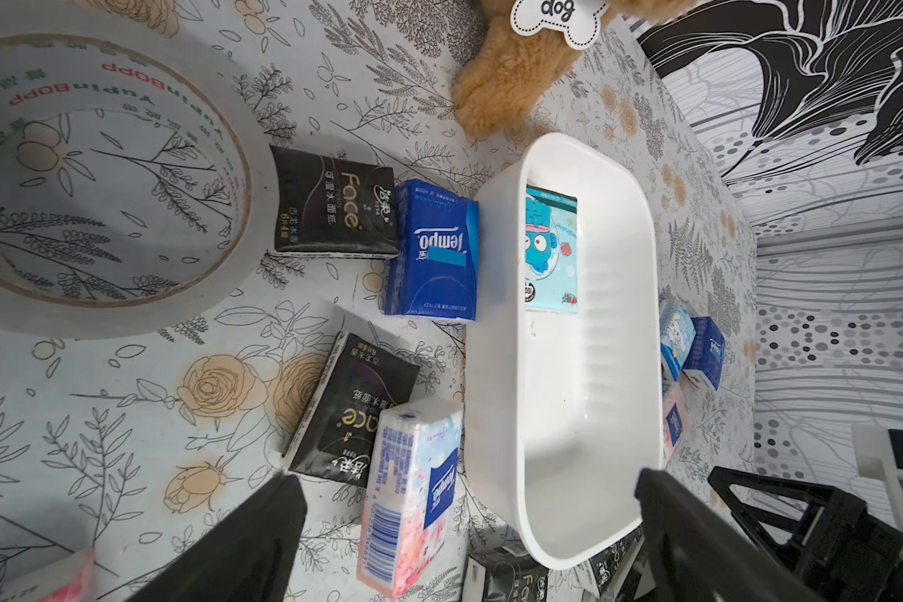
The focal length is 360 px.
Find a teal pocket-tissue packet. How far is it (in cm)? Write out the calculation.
Location: (550, 255)
Endpoints: (550, 191), (551, 310)
Apparent size = sqrt((551 - 550)^2 + (310 - 191)^2) = 119 px
Actual size ≈ 7.1 cm
Depth = focal length * actual size / apparent size = 360 * 7.1 / 119 = 21.5 cm
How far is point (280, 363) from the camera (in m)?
0.182
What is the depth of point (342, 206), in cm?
18.2
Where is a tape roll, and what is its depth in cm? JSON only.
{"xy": [80, 166], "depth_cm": 14.4}
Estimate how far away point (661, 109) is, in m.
0.495
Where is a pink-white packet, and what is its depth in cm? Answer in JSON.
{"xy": [416, 493], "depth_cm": 17.0}
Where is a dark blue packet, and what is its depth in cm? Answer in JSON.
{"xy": [434, 249], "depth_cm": 20.9}
